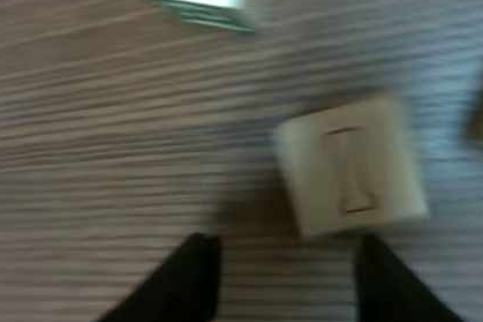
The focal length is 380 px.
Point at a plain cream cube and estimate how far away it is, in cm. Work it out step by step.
Position in the image: (346, 159)
Edge pixels: (287, 185), (411, 154)
Size in pixels = sqrt((411 - 287)^2 + (185 - 154)^2) = 128 px
Real size ≈ 3.1 cm
Depth = focal length * real size / size in pixels = 380 * 3.1 / 128 = 9.2 cm
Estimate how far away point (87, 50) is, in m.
0.15
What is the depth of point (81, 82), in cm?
14.8
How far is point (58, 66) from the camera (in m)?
0.15
